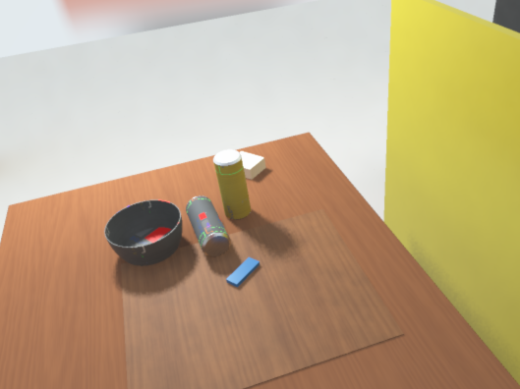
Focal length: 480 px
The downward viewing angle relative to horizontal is 35 degrees.
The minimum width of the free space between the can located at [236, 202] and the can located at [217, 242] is 2 centimetres.
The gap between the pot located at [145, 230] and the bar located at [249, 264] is 13 centimetres.
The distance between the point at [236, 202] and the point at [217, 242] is 11 centimetres.
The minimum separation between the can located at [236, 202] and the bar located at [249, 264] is 12 centimetres.
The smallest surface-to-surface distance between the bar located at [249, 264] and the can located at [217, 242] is 4 centimetres.
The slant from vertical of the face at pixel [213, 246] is 0 degrees.
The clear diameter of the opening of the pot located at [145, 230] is 13 centimetres.
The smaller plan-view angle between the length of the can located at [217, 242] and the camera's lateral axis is 70 degrees.
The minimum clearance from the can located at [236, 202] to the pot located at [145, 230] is 8 centimetres.
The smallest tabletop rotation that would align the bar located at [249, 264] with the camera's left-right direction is 53 degrees.
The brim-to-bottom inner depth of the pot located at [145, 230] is 6 centimetres.
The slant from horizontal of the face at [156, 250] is 79 degrees.
